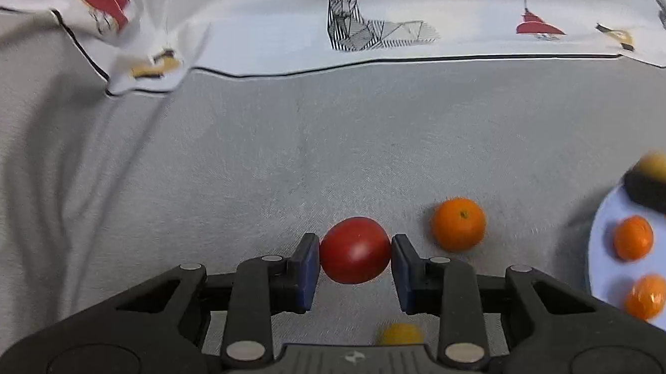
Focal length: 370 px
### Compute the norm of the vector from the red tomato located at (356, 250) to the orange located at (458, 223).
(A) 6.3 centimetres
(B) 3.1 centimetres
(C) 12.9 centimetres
(C)

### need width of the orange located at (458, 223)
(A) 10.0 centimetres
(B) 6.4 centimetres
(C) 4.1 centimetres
(C)

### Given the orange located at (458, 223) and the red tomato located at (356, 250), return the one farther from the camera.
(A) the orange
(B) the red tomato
(A)

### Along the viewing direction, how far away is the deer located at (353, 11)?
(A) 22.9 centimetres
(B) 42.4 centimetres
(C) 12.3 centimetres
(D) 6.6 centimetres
(B)

